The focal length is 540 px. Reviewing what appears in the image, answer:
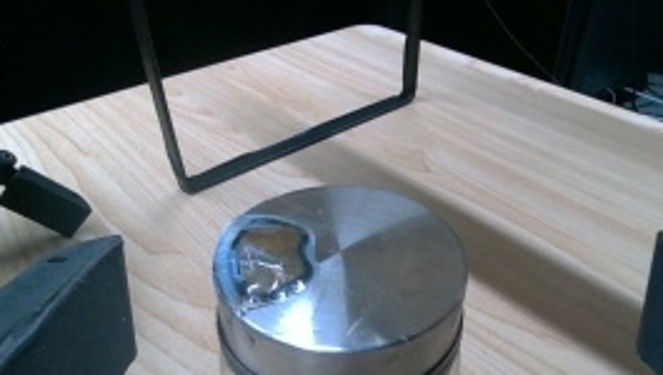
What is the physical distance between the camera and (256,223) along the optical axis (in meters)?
0.124

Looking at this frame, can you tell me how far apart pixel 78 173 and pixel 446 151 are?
0.244m

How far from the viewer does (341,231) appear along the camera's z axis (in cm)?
12.1

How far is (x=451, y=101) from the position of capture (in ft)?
1.422

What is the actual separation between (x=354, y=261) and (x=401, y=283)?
1.2 centimetres

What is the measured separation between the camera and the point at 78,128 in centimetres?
41.0

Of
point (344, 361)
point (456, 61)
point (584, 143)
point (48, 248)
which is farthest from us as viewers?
point (456, 61)

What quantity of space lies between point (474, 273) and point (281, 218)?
0.554 feet

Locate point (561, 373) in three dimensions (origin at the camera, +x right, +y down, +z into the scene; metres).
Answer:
(0.094, 0.076, 0.217)

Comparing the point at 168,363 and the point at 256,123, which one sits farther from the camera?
the point at 256,123

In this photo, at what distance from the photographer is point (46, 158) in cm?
37.5

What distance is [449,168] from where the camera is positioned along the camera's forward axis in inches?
13.78

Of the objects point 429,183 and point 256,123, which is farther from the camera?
point 256,123

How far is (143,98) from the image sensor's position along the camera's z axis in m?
0.453

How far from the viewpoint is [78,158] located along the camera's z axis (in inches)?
14.73

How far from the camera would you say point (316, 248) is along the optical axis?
11.7 cm

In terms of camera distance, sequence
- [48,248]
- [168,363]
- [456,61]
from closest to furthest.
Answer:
[168,363]
[48,248]
[456,61]

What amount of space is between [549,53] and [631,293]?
55.80 inches

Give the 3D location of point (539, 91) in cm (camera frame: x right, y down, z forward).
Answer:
(16.8, -7.8, 44.3)

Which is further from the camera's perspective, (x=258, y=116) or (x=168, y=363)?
(x=258, y=116)

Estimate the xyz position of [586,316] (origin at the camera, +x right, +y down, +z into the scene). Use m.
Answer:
(0.116, 0.059, 0.243)

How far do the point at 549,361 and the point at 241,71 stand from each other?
369 millimetres

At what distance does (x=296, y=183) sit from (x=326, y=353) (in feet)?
0.811
